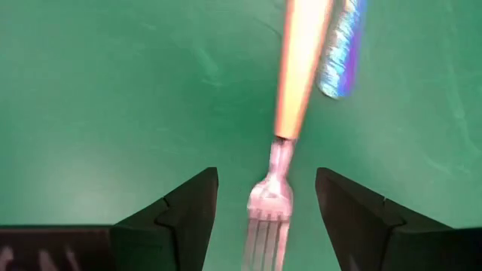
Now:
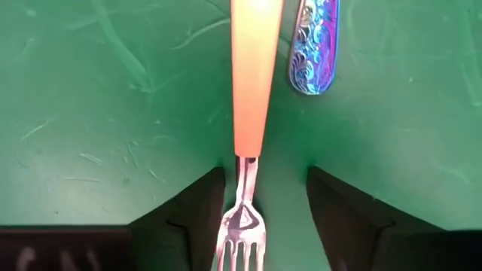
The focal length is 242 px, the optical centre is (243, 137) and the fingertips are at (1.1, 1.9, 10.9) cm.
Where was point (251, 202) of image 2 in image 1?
[284, 176]
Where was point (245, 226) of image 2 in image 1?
[274, 197]
